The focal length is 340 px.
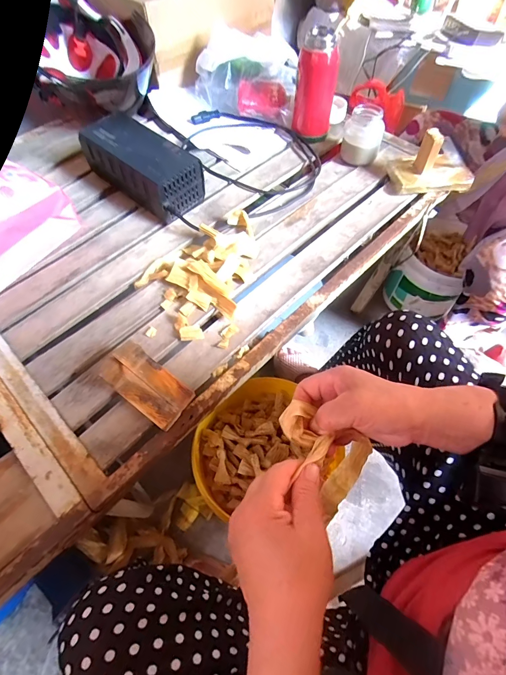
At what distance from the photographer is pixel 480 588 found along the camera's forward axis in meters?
0.21

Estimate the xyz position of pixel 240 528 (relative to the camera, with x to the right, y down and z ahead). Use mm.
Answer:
(-9, 138, 249)

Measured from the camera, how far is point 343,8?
103.1cm

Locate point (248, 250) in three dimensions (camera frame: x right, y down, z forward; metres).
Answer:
(-0.008, -0.153, 0.602)

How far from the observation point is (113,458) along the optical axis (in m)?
0.44

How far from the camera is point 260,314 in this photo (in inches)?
21.28

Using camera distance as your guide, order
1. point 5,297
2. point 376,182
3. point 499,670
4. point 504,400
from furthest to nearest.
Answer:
point 376,182 → point 5,297 → point 504,400 → point 499,670

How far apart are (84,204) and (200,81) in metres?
0.40

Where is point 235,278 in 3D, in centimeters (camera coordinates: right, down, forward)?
(-2.8, -9.7, 56.2)

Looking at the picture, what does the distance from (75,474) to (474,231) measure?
1075 millimetres

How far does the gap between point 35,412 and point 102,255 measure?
282mm

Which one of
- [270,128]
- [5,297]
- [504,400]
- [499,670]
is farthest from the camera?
[270,128]

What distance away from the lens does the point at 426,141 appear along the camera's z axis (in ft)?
2.01

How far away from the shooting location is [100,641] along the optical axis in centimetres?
28.9

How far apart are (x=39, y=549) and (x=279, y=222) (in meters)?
0.59

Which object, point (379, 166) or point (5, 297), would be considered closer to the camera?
point (5, 297)

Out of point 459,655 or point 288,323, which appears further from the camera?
point 288,323

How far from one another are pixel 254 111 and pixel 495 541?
0.83 metres

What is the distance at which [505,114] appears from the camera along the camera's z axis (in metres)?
0.66

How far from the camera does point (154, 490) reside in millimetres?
772

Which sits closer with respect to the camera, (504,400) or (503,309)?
(504,400)

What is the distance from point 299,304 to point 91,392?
337 mm

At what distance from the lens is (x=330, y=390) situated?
31.4 centimetres
